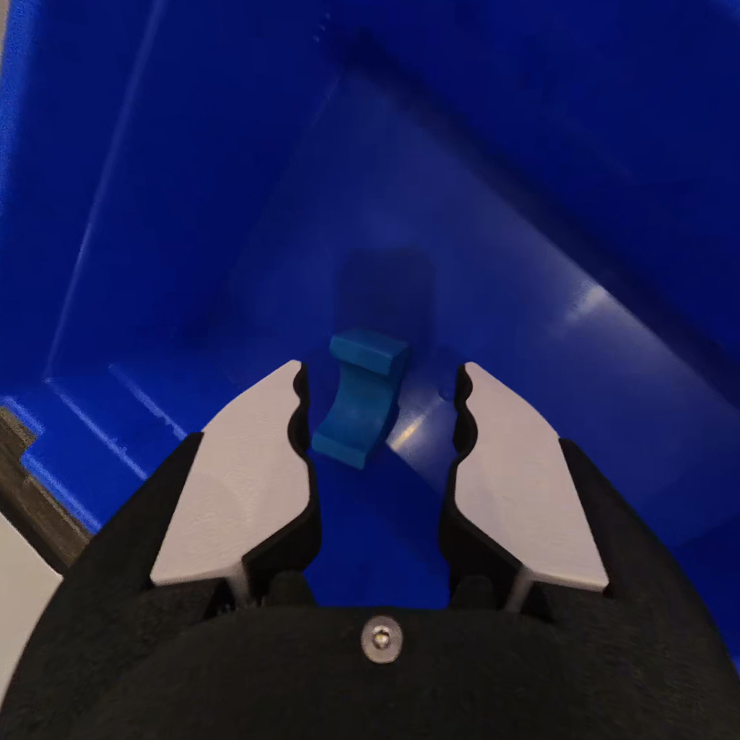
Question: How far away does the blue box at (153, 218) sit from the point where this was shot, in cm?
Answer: about 15.5 cm

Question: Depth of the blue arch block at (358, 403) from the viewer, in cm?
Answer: about 18.6 cm

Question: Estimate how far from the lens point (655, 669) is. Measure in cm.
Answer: about 4.6 cm

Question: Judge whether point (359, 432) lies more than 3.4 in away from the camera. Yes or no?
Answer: yes

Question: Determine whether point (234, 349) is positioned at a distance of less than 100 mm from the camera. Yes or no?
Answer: no

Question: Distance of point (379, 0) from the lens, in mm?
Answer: about 124 mm

